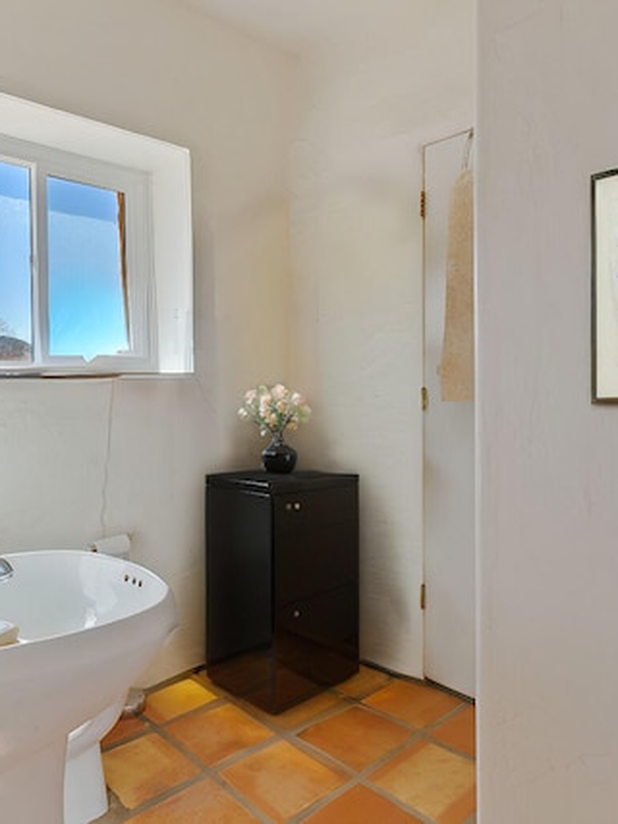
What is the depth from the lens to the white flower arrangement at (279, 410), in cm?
241.4
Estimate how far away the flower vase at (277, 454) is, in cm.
241.6
